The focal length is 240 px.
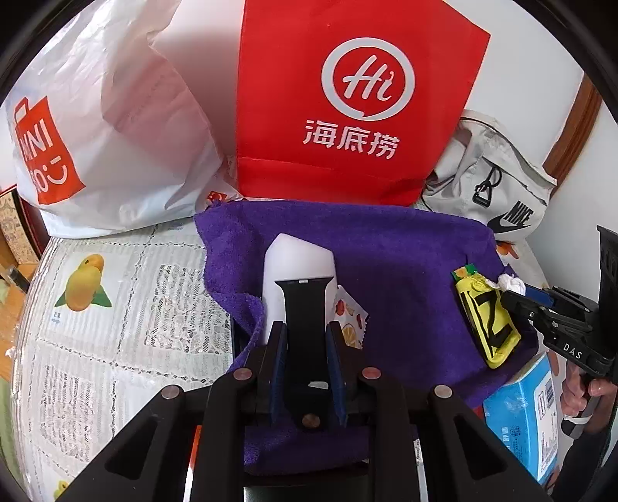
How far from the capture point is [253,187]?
0.251 m

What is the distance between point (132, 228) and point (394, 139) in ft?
0.898

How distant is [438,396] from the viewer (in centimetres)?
6.4

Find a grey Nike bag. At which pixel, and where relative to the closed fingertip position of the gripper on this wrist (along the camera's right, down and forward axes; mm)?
(498, 185), offset (278, -153, 110)

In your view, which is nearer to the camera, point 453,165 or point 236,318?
point 236,318

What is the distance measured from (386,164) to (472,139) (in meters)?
0.135

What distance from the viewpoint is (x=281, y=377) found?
0.295 feet

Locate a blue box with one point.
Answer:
(522, 417)

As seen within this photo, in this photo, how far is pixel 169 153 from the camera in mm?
156

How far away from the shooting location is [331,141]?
20.6cm

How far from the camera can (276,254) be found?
6.67 inches

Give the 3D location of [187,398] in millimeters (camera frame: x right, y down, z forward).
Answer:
(-43, 47, 69)

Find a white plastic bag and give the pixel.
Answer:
(108, 128)

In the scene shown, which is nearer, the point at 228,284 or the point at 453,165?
the point at 228,284

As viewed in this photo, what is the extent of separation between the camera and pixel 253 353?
0.095 metres

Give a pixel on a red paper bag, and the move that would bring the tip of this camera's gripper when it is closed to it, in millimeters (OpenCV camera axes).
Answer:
(348, 100), offset (38, -184, 40)

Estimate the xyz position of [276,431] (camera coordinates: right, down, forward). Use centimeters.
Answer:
(-1.6, 9.3, 11.2)

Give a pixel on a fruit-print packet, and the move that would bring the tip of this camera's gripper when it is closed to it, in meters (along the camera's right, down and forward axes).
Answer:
(352, 321), offset (0.031, 0.000, 0.022)

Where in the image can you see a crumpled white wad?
[512, 284]

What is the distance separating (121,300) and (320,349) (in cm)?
17.7

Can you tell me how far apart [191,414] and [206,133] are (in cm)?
22.8

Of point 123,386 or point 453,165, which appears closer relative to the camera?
point 123,386

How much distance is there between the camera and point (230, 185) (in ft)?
0.830
